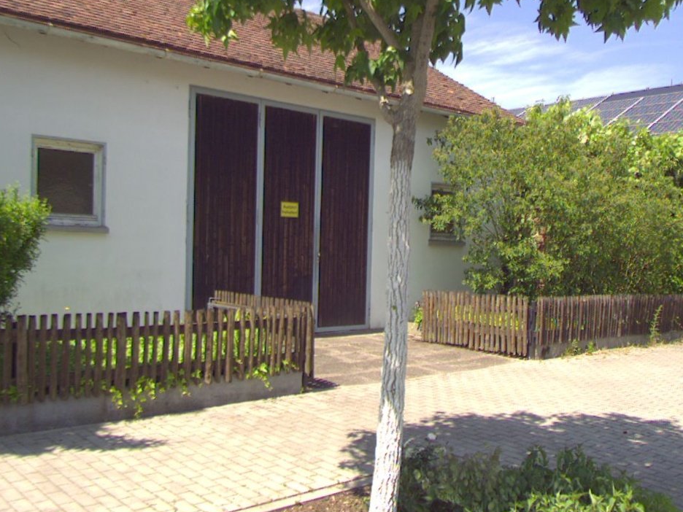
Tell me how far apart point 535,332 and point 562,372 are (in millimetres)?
1083

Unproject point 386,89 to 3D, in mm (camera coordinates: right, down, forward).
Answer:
(214, -765, 3456)

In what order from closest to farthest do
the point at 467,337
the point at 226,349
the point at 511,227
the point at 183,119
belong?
1. the point at 226,349
2. the point at 183,119
3. the point at 467,337
4. the point at 511,227

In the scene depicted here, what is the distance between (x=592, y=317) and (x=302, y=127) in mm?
4879

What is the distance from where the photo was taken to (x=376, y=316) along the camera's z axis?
37.6 feet

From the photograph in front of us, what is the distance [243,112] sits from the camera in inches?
383

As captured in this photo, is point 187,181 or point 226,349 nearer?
point 226,349

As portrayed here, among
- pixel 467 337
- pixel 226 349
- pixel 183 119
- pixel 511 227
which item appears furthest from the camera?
pixel 511 227

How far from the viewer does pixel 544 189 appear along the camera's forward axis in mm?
10416

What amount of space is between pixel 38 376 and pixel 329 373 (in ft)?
11.3

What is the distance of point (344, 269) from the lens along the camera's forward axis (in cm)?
1099

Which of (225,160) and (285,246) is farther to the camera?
(285,246)

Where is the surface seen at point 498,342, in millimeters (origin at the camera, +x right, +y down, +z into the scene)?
(2144, 1135, 9910)

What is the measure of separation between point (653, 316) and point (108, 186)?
827cm

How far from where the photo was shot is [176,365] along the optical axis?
5.97 m

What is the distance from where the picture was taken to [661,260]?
11993 millimetres

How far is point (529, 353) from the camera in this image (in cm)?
962

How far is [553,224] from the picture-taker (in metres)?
10.3

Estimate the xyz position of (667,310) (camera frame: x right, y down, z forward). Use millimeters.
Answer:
(5224, 832, 11565)

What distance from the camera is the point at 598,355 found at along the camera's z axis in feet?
32.5

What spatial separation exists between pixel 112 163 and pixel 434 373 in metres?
4.47

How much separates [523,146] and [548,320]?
242 centimetres

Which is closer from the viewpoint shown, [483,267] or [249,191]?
[249,191]
